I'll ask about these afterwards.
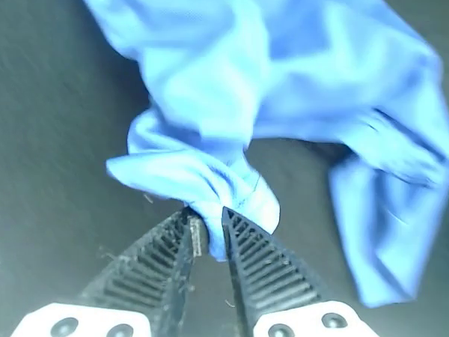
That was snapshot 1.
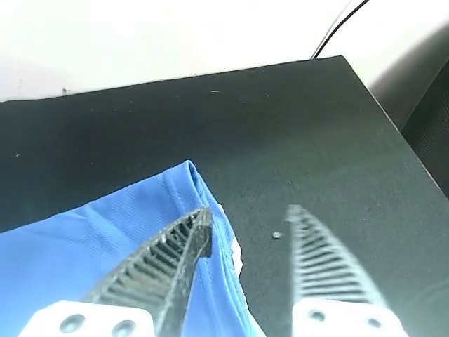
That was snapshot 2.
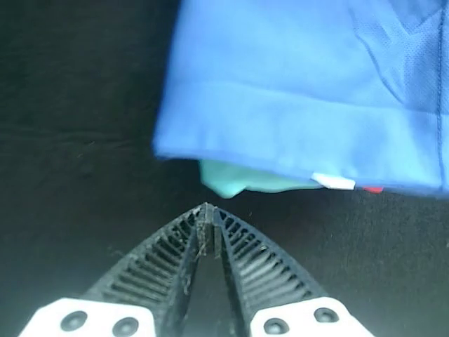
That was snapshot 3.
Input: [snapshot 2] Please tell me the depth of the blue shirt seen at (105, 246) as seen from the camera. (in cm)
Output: 24.6 cm.
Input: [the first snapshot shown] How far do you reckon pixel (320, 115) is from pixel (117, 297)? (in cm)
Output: 16.8 cm.
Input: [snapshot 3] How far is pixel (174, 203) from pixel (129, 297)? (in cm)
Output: 17.4 cm.
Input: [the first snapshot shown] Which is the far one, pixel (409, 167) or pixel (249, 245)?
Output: Pixel (409, 167).
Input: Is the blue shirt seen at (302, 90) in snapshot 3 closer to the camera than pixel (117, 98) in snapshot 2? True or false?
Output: True.
